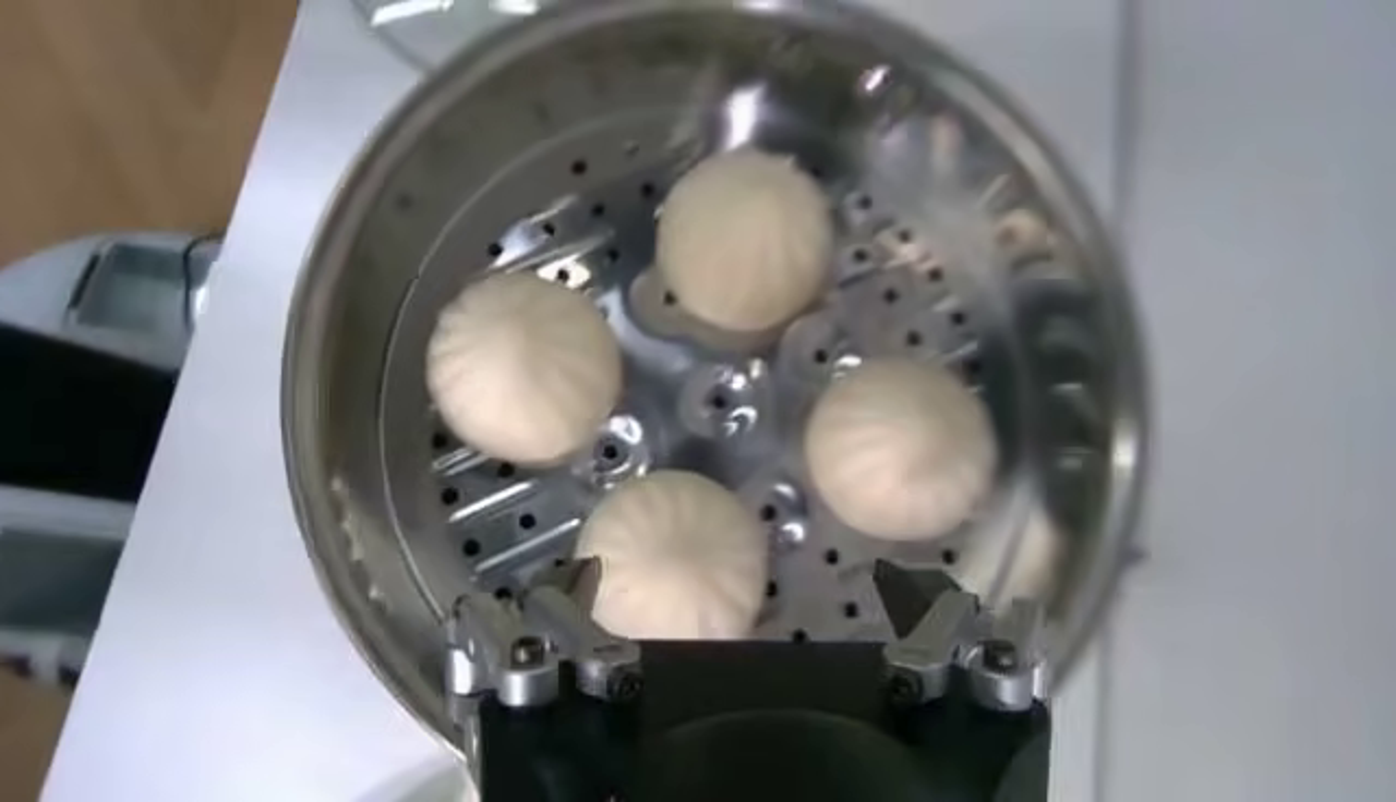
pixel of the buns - (742, 238)
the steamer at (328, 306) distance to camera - 0.243 meters.
